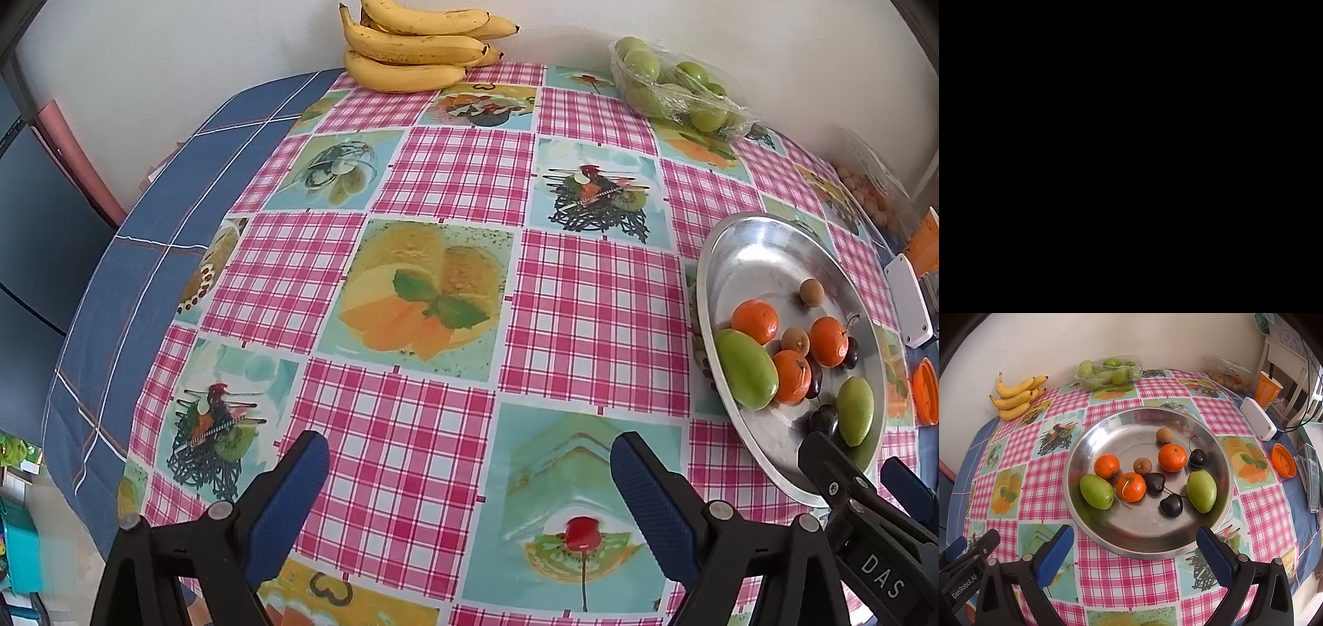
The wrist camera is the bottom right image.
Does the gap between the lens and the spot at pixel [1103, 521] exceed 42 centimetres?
No

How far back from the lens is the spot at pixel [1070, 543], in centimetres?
9.4 centimetres

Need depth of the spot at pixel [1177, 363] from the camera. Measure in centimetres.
36.5 centimetres

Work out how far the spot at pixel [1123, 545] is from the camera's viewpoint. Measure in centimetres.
15.2 centimetres

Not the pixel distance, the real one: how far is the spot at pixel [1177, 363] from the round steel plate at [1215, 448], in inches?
15.3 inches

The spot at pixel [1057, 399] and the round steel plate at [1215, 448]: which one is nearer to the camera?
The round steel plate at [1215, 448]

